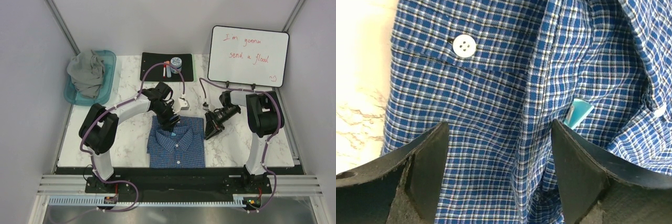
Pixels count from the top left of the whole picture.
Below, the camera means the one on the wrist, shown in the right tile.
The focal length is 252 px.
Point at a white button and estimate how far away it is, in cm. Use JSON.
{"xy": [463, 44], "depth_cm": 13.8}
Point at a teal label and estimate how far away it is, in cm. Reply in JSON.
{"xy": [580, 113], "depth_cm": 15.2}
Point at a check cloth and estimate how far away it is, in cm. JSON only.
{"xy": [484, 37], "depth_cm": 13.9}
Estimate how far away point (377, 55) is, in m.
0.160
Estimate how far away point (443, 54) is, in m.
0.138
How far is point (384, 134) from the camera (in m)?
0.152
